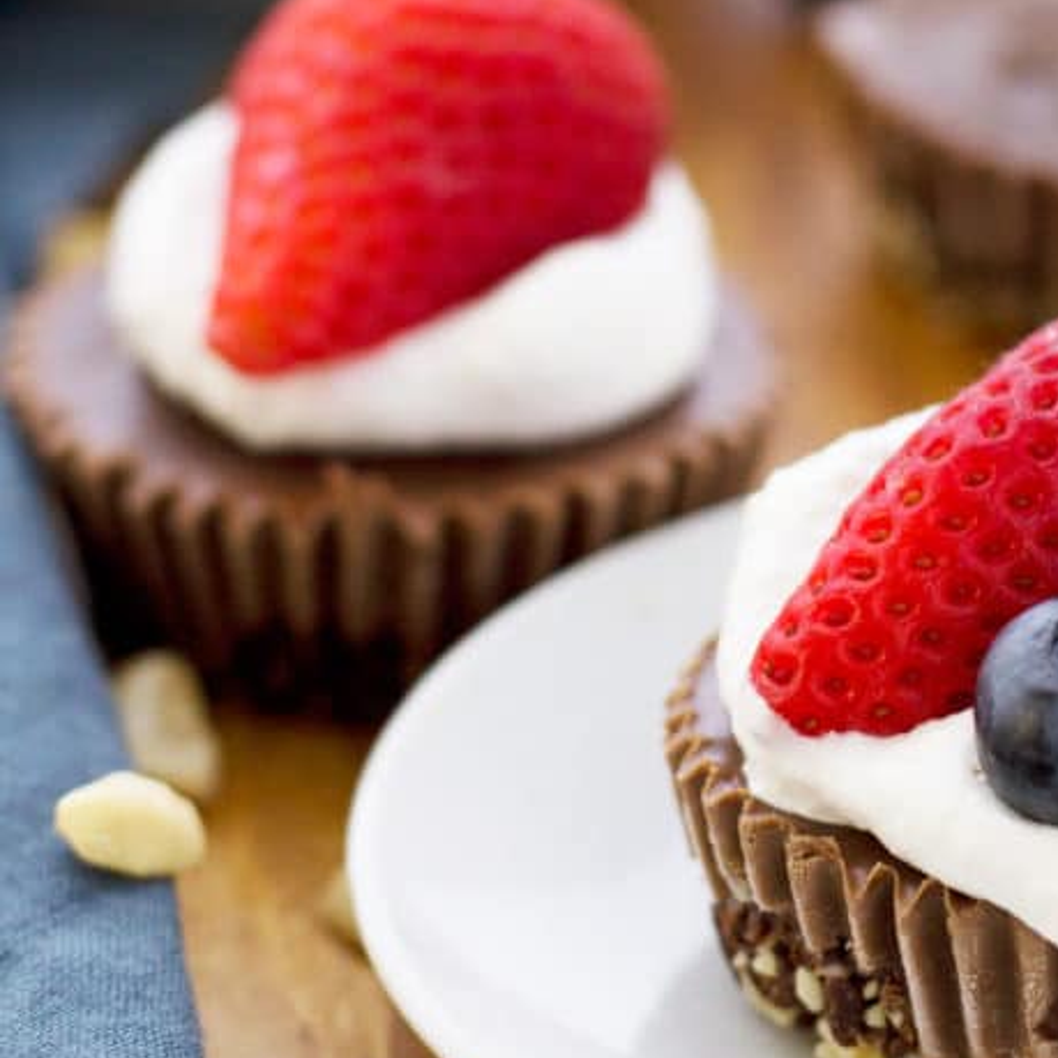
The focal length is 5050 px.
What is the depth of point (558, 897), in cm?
32.1
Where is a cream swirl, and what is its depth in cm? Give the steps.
Location: (439, 367)
Endpoints: (109, 300), (704, 349)
Apparent span = √((704 − 109)² + (349 − 300)²) = 597 px
Real span ≈ 4.2 cm
Depth = focal length × real span / apparent span = 5050 × 4.2 / 597 = 35.5 cm
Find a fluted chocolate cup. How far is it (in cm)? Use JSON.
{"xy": [1049, 1001], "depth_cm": 29.3}
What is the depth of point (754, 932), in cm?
30.7
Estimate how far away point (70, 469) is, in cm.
36.3
